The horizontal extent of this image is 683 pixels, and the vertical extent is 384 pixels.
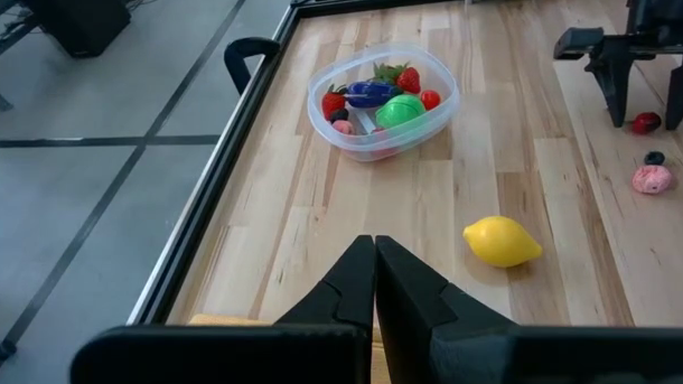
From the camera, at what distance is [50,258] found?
163.7cm

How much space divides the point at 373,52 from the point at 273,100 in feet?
0.548

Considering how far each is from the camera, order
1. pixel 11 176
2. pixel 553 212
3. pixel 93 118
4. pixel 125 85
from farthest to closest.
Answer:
pixel 125 85, pixel 93 118, pixel 11 176, pixel 553 212

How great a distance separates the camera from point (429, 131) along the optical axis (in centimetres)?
40.4

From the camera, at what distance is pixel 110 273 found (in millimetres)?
1508

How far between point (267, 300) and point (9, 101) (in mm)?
3527

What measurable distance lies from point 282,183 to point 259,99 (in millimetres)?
181

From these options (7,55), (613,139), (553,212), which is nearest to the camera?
(553,212)

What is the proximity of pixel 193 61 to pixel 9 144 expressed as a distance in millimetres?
1281

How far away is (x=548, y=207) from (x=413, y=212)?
130mm

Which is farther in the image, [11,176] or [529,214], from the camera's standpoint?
[11,176]

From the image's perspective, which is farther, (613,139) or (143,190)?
(143,190)

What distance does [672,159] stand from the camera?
0.355m

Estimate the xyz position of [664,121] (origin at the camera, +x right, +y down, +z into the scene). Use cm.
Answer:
(35.0, -7.7, 38.4)

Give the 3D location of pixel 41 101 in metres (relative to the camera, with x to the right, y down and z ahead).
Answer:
(-2.193, -0.664, 2.654)

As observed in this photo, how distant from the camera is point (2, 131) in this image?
2.487 meters

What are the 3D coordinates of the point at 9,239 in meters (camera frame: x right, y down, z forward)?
(-1.625, 0.230, 1.777)

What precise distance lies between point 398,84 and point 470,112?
3.97 inches

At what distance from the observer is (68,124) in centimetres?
236.7

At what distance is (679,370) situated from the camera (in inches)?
1.41

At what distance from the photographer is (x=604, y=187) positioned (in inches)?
13.84

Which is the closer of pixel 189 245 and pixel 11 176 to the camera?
pixel 189 245

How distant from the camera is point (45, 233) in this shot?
175.6 cm
